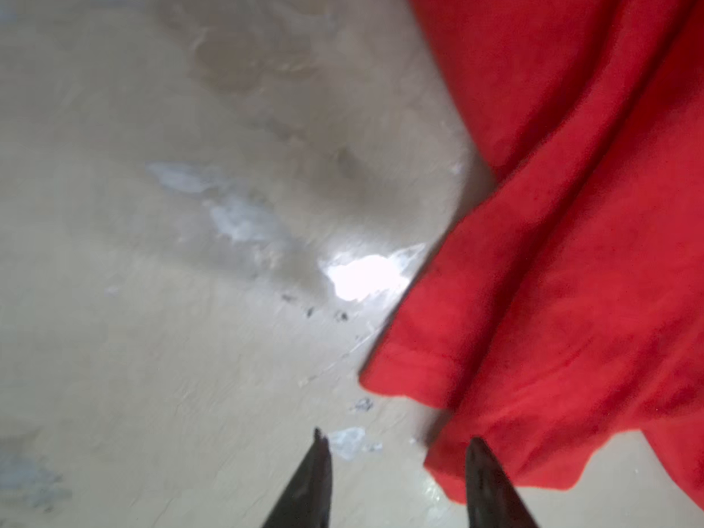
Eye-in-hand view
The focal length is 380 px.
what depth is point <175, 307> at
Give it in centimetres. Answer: About 12.1 centimetres.
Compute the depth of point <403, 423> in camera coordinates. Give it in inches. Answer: Roughly 5.9 inches from the viewpoint.
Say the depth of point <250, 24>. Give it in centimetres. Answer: Looks like 8.5 centimetres.
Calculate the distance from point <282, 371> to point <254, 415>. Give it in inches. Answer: The distance is about 0.8 inches.
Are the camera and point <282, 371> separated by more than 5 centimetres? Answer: Yep
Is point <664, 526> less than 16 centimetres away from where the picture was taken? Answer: Nope
